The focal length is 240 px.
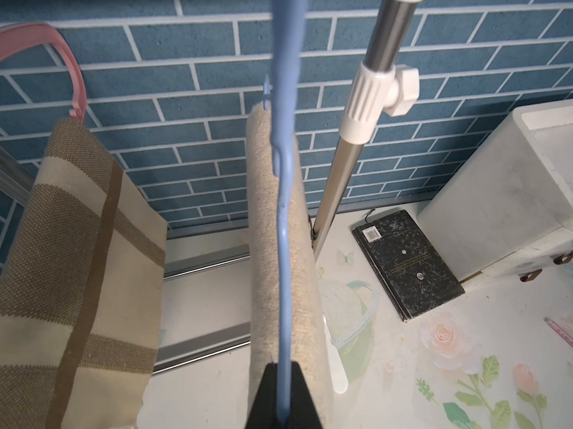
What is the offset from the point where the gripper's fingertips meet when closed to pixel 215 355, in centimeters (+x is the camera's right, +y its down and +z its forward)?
(-13.1, 19.0, 34.1)

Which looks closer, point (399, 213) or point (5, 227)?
point (5, 227)

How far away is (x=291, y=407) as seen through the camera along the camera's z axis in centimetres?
6.6

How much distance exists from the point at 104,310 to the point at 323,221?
0.283 metres

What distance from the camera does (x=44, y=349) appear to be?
203 mm

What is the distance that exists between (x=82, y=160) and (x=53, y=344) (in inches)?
7.00

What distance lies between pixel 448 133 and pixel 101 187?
640 millimetres

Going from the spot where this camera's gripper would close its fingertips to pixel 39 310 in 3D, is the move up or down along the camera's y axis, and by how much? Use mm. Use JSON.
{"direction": "down", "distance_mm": 22}

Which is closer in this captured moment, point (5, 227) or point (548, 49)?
point (5, 227)

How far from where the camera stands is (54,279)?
0.716 ft

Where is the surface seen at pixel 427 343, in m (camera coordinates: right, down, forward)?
(0.279, 0.241, 0.469)

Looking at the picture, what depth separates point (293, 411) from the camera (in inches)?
2.52

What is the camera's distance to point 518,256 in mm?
414

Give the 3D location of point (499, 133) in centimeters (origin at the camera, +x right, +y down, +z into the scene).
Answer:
(35.6, -12.6, 41.8)

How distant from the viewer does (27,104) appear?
12.76 inches

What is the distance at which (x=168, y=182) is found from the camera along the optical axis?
48.7cm

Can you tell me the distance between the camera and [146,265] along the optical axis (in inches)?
14.19

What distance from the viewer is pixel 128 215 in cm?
33.1

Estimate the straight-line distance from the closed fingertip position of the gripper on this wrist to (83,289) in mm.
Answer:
267

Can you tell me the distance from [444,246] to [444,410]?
0.977 feet

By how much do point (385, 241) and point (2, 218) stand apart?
2.301 feet

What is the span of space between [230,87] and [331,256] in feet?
1.242

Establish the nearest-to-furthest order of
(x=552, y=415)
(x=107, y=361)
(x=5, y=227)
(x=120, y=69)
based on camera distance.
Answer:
(x=107, y=361), (x=120, y=69), (x=5, y=227), (x=552, y=415)

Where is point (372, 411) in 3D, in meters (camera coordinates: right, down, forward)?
(0.152, 0.324, 0.404)

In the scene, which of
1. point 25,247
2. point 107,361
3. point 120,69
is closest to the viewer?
point 25,247

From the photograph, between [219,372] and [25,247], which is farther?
[219,372]

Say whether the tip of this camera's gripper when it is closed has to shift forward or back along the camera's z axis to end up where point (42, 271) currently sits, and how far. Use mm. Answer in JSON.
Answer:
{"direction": "forward", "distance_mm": 117}
